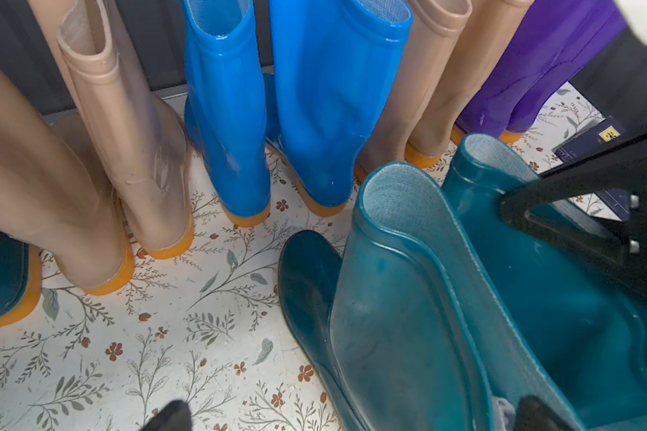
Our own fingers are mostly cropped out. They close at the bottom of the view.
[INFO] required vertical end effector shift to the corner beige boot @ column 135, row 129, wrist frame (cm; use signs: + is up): 1.7
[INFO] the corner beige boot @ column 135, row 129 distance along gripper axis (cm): 19.6
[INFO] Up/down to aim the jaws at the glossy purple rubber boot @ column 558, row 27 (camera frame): up
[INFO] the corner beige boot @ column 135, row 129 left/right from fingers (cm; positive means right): -15.4
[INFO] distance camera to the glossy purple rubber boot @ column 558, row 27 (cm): 38.9
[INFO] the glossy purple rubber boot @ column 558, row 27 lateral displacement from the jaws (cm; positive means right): 22.3
